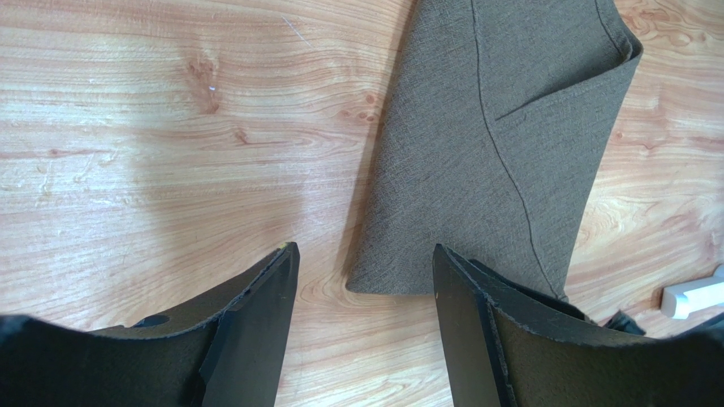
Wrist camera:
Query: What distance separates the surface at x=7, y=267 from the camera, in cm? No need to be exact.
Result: 15 centimetres
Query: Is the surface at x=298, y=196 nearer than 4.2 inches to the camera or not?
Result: no
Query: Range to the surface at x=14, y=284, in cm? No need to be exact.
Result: 15 centimetres
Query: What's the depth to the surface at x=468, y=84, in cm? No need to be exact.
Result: 25 centimetres
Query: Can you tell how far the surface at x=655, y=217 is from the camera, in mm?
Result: 410 millimetres
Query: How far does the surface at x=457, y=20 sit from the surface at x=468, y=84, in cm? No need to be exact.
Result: 4 centimetres
